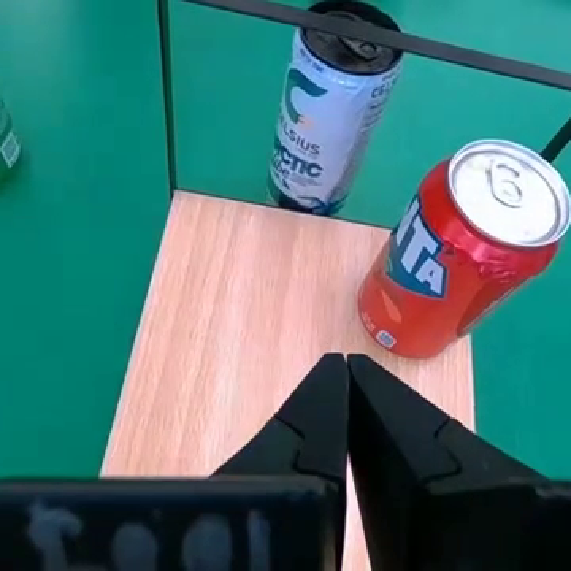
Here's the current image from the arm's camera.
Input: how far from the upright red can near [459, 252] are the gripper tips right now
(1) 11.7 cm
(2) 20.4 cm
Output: 1
